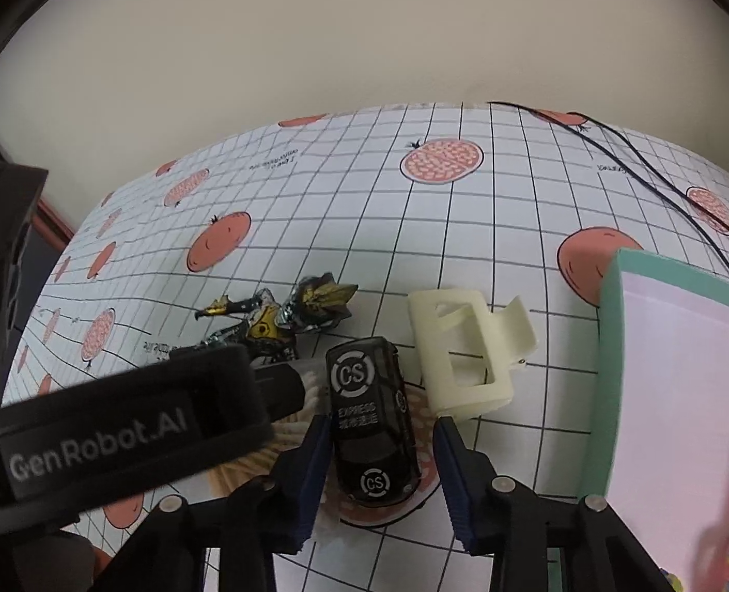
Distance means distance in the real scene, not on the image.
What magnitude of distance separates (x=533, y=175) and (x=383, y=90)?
24.6 centimetres

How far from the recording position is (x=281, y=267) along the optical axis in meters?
0.205

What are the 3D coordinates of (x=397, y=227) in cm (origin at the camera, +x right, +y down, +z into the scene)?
(2.0, -4.4, 19.7)

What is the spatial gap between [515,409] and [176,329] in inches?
8.82

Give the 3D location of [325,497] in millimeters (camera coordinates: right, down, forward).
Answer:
(-16, 79, 107)

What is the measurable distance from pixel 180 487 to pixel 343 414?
12.3cm

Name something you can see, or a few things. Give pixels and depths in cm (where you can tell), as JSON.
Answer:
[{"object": "black toy car", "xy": [371, 426], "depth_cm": 10.7}, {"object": "teal-rimmed box", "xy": [611, 369], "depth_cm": 9.5}, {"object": "swab bag", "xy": [250, 462]}, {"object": "black cable", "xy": [684, 193]}]

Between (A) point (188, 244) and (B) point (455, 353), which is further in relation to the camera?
(A) point (188, 244)

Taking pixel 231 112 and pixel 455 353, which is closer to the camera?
pixel 455 353

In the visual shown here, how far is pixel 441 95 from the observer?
32.7cm

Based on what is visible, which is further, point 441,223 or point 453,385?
point 441,223

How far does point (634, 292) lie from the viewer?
0.122 meters

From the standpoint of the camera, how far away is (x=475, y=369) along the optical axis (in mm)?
131

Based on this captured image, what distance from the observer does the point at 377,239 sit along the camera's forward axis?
19.5cm

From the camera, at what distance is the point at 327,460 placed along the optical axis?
0.330ft

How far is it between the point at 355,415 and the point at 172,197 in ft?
1.290

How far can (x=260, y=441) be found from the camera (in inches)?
1.90

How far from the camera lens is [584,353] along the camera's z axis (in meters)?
0.122
